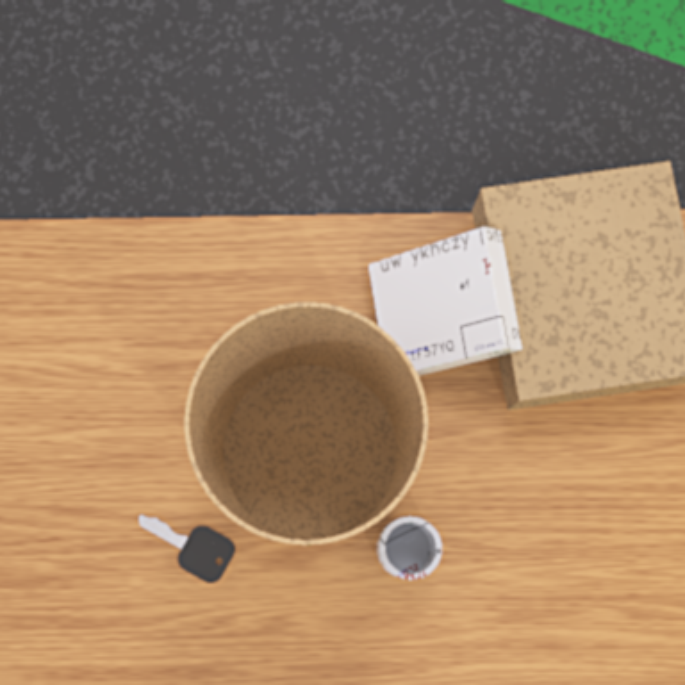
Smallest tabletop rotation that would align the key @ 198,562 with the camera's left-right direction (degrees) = 29
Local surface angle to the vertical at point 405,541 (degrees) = 90
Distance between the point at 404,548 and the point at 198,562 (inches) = 4.5
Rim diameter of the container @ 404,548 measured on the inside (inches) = 1.1
